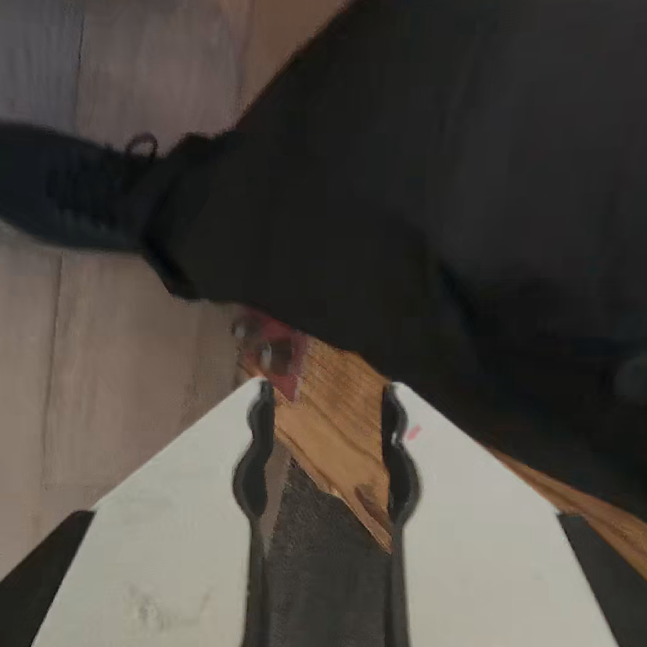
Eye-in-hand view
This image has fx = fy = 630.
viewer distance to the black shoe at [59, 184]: 65.7 cm
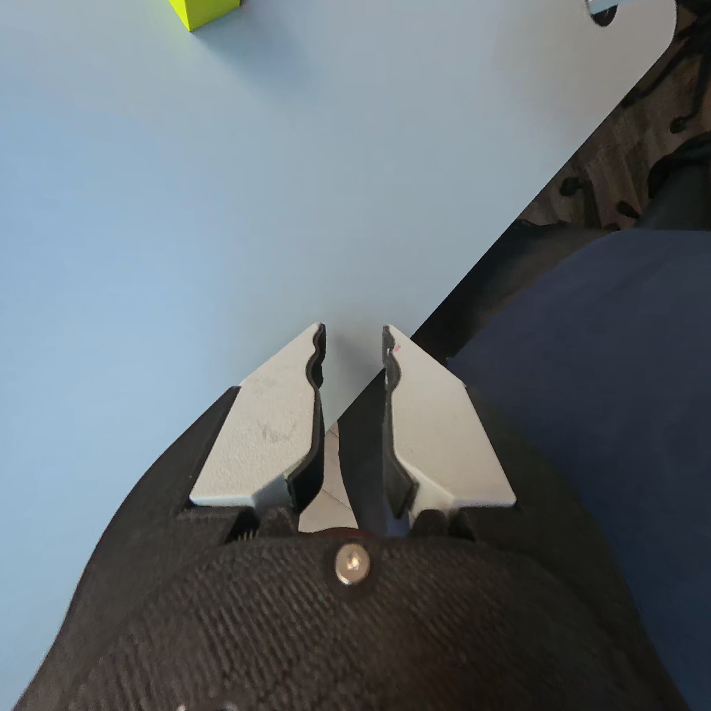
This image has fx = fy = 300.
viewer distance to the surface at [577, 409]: 16.5 cm
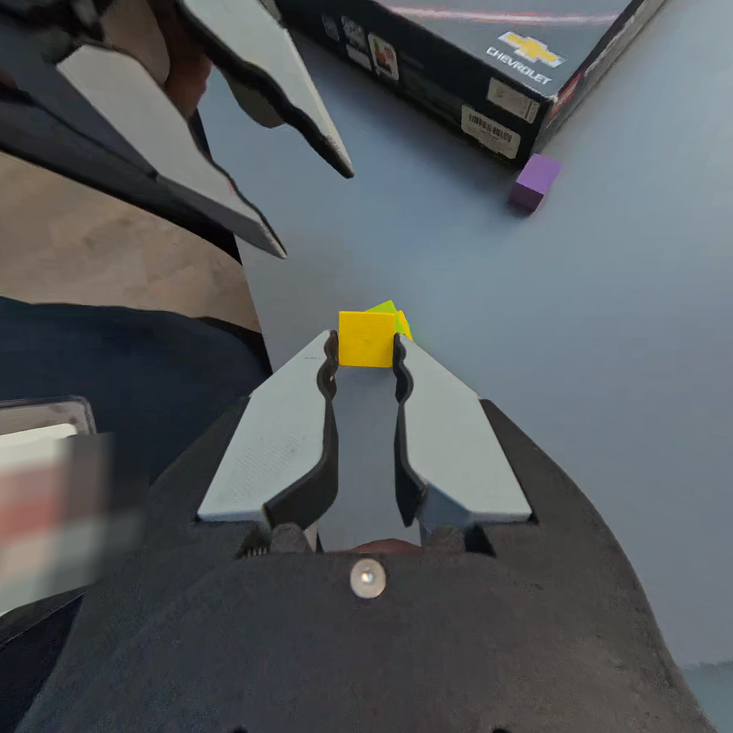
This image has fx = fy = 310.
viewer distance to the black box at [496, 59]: 20.0 cm
